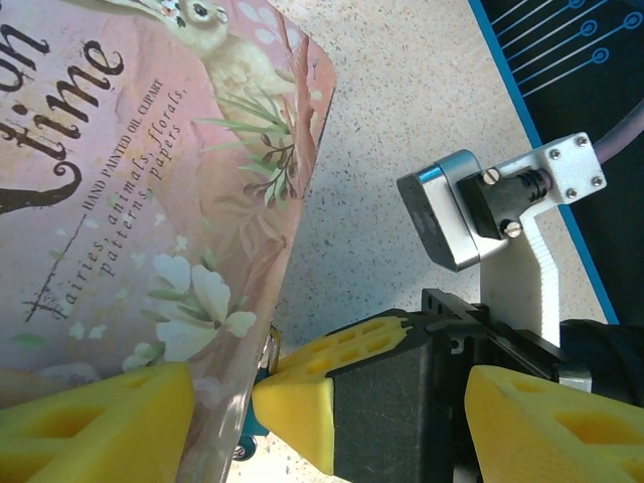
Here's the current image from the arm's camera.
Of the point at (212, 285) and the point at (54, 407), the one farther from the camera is the point at (212, 285).
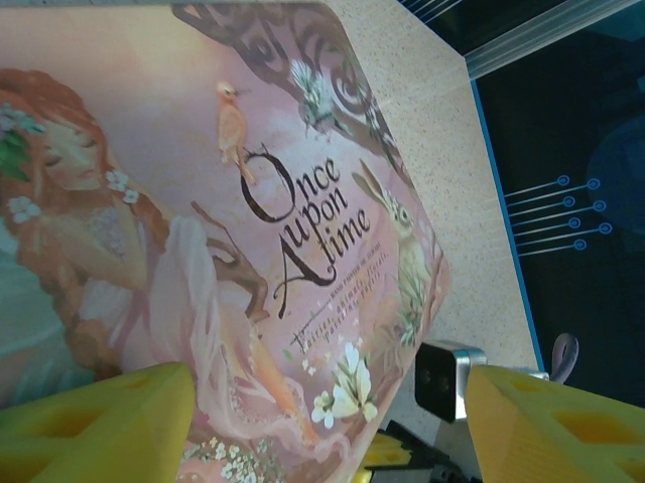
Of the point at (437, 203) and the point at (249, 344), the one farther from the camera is the point at (437, 203).
